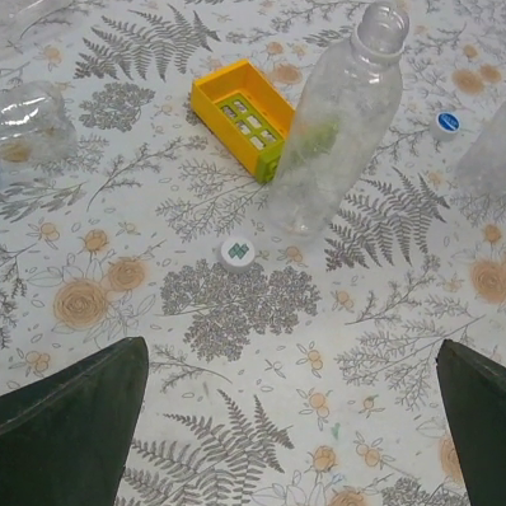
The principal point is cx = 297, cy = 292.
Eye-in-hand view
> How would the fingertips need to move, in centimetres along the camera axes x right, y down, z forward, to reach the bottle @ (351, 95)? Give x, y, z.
(3.4, -13.8, 15.5)
